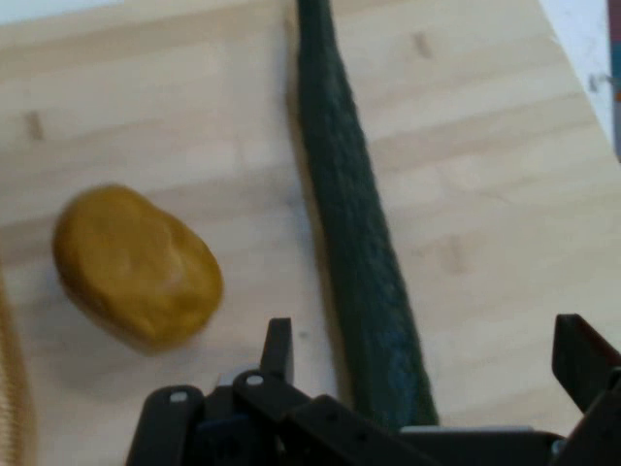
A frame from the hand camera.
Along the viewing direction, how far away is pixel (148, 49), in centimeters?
Maybe 38.3 centimeters.
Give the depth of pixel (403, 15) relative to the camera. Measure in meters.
Roughly 0.407 meters from the viewpoint.
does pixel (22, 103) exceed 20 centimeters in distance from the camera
yes
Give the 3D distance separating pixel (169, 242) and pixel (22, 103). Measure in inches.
About 6.1 inches.
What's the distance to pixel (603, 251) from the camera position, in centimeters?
35.2 centimeters.
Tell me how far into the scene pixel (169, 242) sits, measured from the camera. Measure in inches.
Estimated at 11.3 inches.
